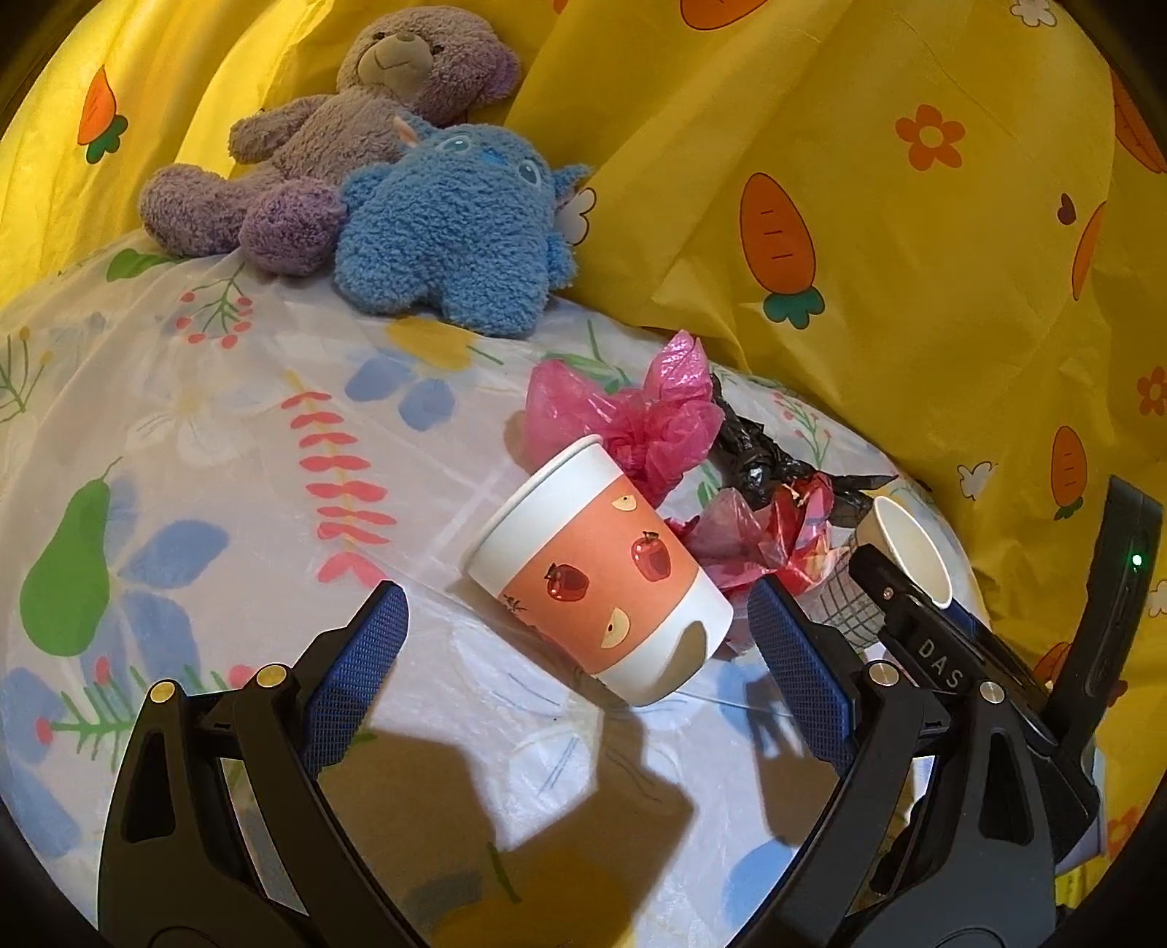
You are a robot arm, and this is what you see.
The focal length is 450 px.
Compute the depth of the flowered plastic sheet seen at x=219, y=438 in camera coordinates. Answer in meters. 0.161 meters.
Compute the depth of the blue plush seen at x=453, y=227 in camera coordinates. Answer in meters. 0.272 meters.
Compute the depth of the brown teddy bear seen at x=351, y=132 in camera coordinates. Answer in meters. 0.292 meters.
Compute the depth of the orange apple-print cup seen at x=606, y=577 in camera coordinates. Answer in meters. 0.131 meters.
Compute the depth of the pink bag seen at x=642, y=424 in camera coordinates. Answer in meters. 0.186 meters.
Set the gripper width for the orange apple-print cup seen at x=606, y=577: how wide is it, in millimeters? 55 millimeters.
